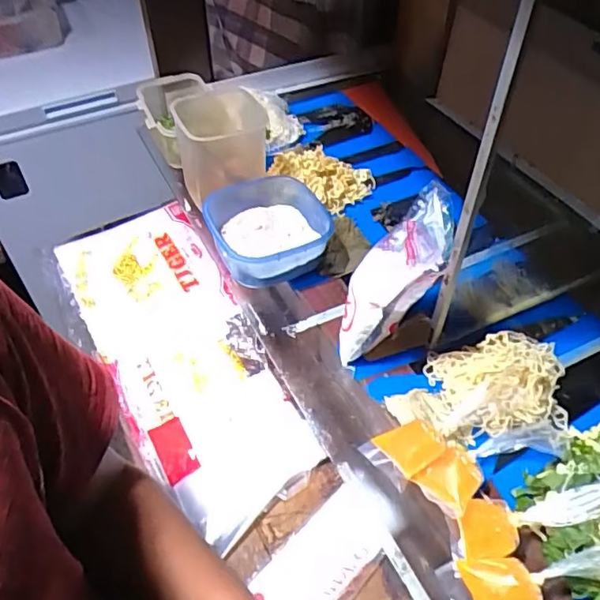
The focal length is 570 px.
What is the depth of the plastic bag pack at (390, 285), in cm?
52.0
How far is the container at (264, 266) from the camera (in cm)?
62.3
